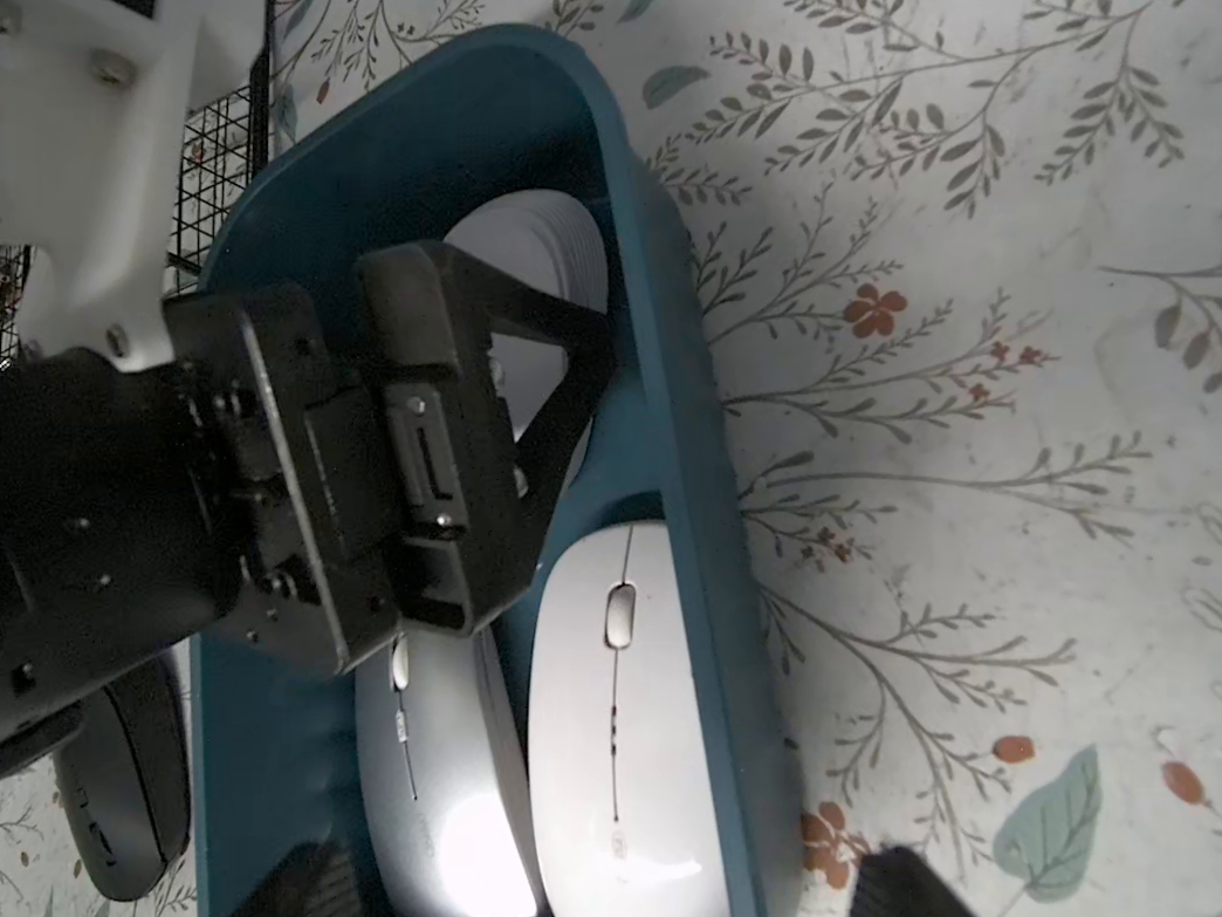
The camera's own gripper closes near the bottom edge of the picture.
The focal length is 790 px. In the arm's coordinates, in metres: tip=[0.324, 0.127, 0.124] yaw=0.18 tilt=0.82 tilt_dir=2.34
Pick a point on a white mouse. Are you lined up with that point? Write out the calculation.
White mouse: at (615, 737)
Going straight down, the gripper lands at: (859, 739)
Offset right in the picture: about -0.054 m
Offset up in the picture: about 0.000 m
Picture right, in the arm's axes = (cos(yaw), sin(yaw)) = (cos(0.18), sin(0.18)) = (0.984, 0.179)
Picture up, in the arm's axes = (-sin(yaw), cos(yaw)) = (-0.179, 0.984)
Move = offset right * picture right + offset up * picture up = -0.054 * (0.984, 0.179) + 0.000 * (-0.179, 0.984) = (-0.053, -0.010) m
New position = tip + move = (0.324, 0.127) + (-0.053, -0.010) = (0.271, 0.117) m
Distance to move = sqrt((-0.053)^2 + (-0.010)^2) = 0.054 m
Lined up (within 0.02 m)? 0.054 >= 0.02, so no
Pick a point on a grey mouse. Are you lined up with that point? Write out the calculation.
Grey mouse: at (436, 727)
Going straight down, the gripper lands at: (859, 739)
Offset right in the picture: about -0.117 m
Offset up in the picture: about -0.004 m
Picture right, in the arm's axes = (cos(yaw), sin(yaw)) = (cos(0.18), sin(0.18)) = (0.984, 0.179)
Picture up, in the arm's axes = (-sin(yaw), cos(yaw)) = (-0.179, 0.984)
Move = offset right * picture right + offset up * picture up = -0.117 * (0.984, 0.179) + (-0.004) * (-0.179, 0.984) = (-0.114, -0.025) m
New position = tip + move = (0.324, 0.127) + (-0.114, -0.025) = (0.210, 0.102) m
Distance to move = sqrt((-0.114)^2 + (-0.025)^2) = 0.117 m
Lined up (within 0.02 m)? 0.117 >= 0.02, so no
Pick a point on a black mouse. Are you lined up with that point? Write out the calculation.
Black mouse: at (123, 766)
Going straight down, the gripper lands at: (859, 739)
Offset right in the picture: about -0.281 m
Offset up in the picture: about -0.031 m
Picture right, in the arm's axes = (cos(yaw), sin(yaw)) = (cos(0.18), sin(0.18)) = (0.984, 0.179)
Picture up, in the arm's axes = (-sin(yaw), cos(yaw)) = (-0.179, 0.984)
Move = offset right * picture right + offset up * picture up = -0.281 * (0.984, 0.179) + (-0.031) * (-0.179, 0.984) = (-0.271, -0.081) m
New position = tip + move = (0.324, 0.127) + (-0.271, -0.081) = (0.053, 0.046) m
Distance to move = sqrt((-0.271)^2 + (-0.081)^2) = 0.283 m
Lined up (within 0.02 m)? 0.283 >= 0.02, so no
